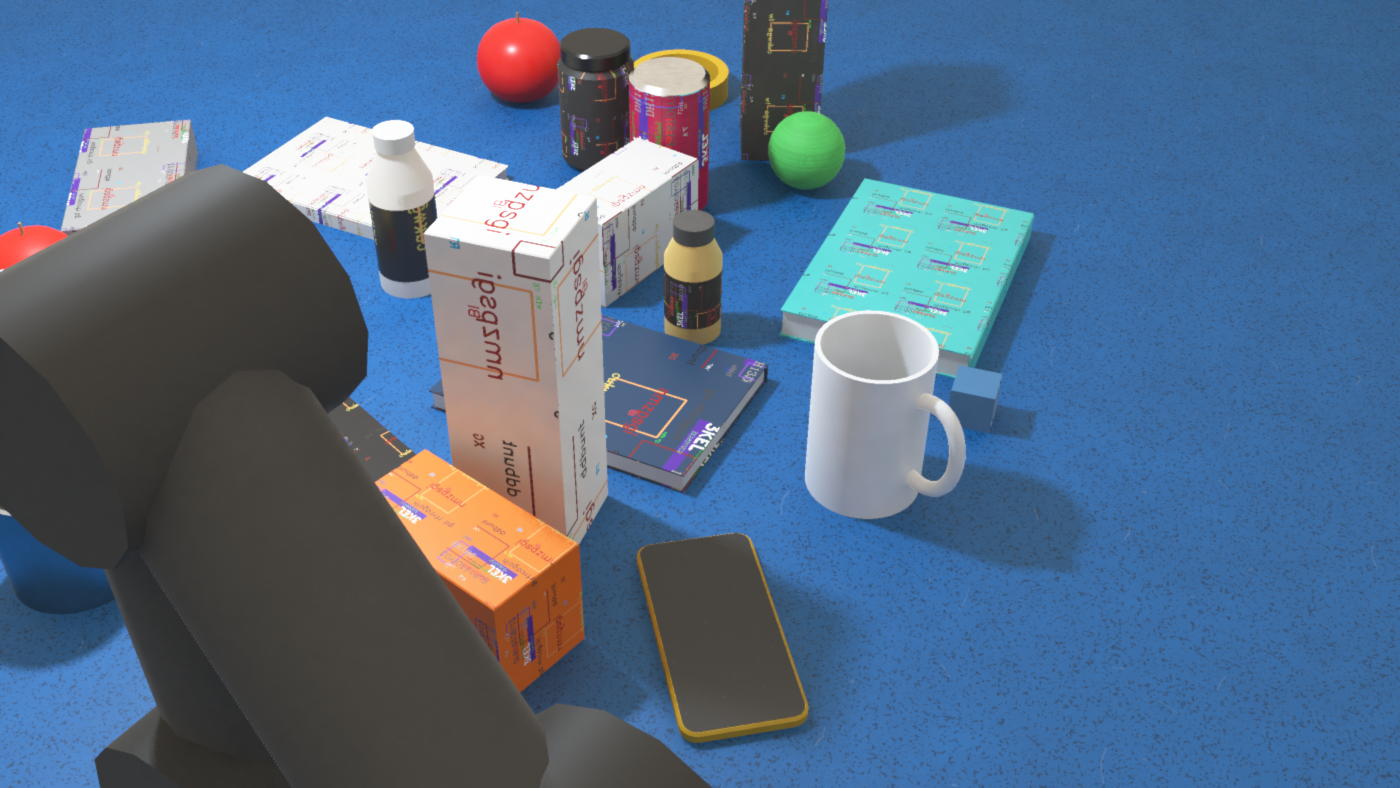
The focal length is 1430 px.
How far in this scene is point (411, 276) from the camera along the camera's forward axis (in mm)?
1105

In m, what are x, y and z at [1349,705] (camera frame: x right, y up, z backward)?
(0.368, -0.176, -0.810)

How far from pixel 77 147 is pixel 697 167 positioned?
585mm

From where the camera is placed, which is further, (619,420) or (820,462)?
(619,420)

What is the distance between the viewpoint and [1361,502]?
3.099 feet

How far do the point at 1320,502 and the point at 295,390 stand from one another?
71.4 cm

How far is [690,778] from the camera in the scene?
18.44 inches

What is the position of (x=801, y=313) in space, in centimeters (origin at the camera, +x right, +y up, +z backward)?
(7.6, 6.0, -106.6)

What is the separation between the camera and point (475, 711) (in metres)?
0.458

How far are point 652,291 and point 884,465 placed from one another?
30.3cm

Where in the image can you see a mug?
(875, 416)

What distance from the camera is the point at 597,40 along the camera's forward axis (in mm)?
1227

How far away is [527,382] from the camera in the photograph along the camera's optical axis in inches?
31.89

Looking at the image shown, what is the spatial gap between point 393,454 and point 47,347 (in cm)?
51.6

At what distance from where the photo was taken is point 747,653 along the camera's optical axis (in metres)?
0.824

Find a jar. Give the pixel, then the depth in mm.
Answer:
(594, 95), 1220 mm

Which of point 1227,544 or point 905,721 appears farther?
point 1227,544

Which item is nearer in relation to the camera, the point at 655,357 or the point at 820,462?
the point at 820,462

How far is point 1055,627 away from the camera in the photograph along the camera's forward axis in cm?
85.4
